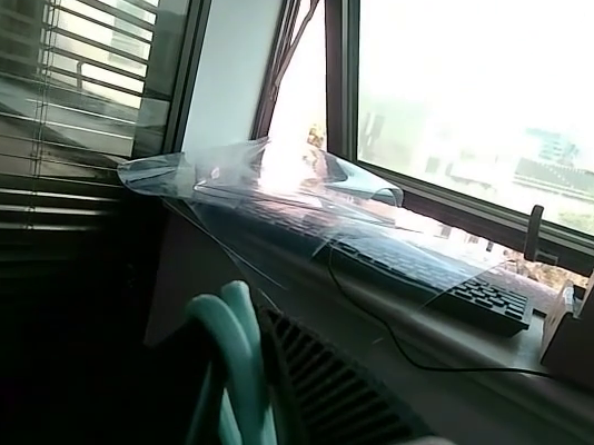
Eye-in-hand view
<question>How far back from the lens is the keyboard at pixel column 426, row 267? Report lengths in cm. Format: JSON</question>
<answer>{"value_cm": 58.1}</answer>
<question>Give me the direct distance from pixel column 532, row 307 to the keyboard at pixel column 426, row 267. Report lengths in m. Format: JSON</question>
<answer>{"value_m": 0.120}</answer>
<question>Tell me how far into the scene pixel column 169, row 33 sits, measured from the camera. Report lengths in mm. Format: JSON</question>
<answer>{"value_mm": 790}</answer>
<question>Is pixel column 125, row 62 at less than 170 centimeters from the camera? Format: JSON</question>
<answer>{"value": true}</answer>
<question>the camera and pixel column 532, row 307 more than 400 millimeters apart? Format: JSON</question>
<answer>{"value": true}</answer>
